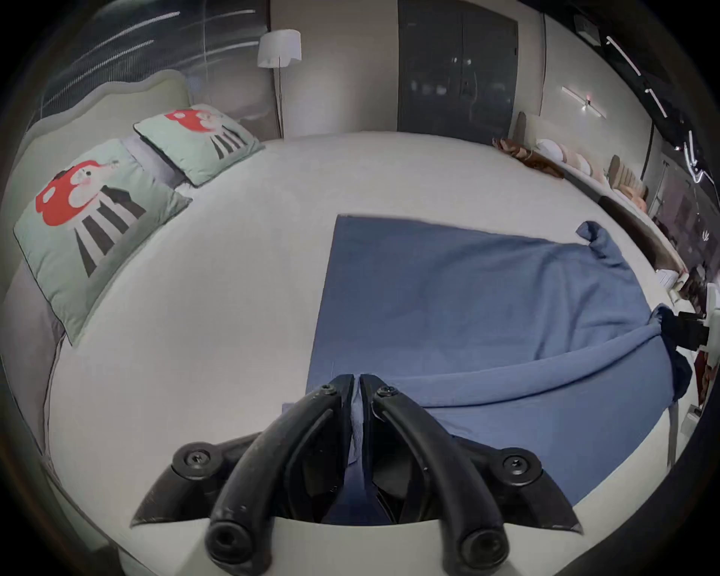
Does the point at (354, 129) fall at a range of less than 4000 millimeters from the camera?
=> Yep
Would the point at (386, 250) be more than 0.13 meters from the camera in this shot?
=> Yep
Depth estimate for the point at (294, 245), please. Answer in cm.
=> 23.3 centimeters
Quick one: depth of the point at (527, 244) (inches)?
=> 8.7 inches
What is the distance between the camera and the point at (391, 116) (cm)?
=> 189.4 centimeters
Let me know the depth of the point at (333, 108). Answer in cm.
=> 181.3 centimeters
